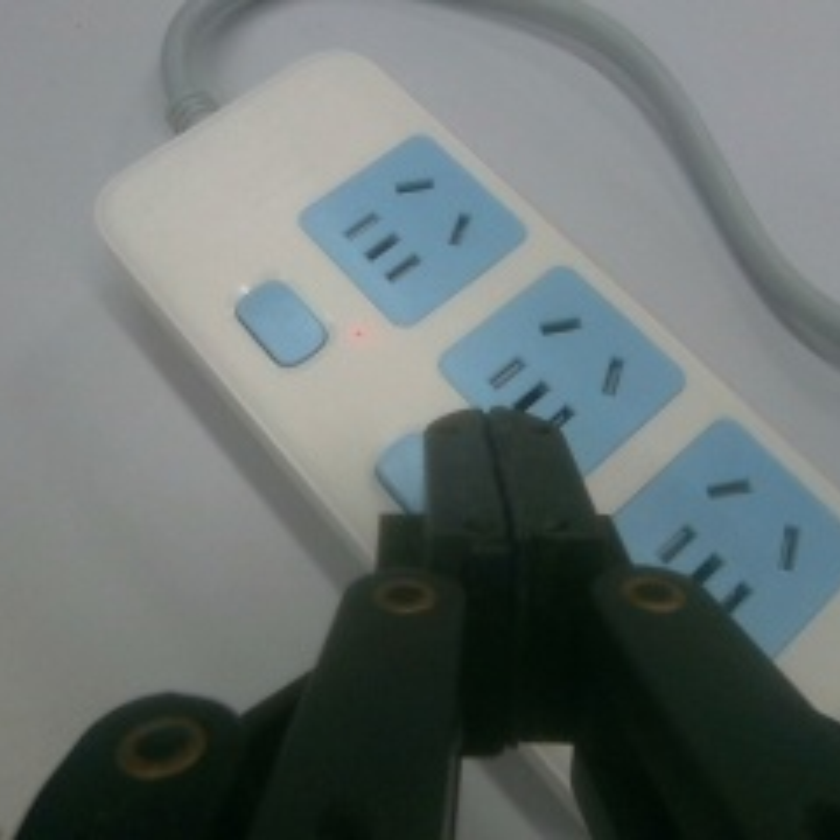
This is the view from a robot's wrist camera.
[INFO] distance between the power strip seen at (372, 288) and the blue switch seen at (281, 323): 1.9 cm
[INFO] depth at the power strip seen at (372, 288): 14.6 cm
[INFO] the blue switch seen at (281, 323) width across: 1.1 cm
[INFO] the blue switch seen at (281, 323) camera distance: 14.3 cm
